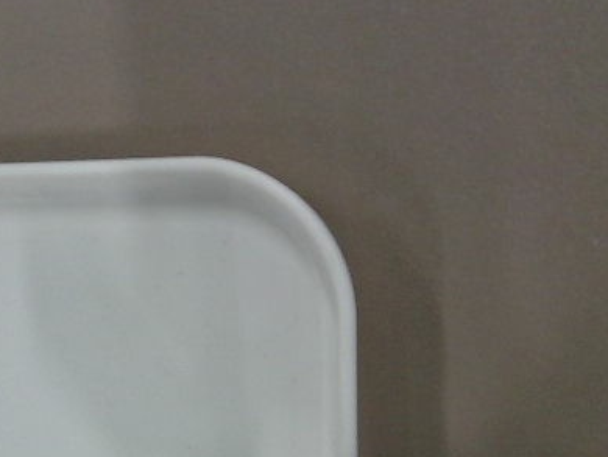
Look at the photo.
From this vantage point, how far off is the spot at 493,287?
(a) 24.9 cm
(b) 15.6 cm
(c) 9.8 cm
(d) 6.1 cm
b

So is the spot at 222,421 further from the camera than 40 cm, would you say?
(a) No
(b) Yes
a

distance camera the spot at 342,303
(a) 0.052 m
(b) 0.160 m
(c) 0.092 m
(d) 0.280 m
b

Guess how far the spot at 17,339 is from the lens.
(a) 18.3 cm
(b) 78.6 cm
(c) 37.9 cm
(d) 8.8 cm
a

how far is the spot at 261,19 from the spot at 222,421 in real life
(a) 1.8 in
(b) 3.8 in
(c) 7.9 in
b

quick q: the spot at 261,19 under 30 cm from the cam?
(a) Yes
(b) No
a

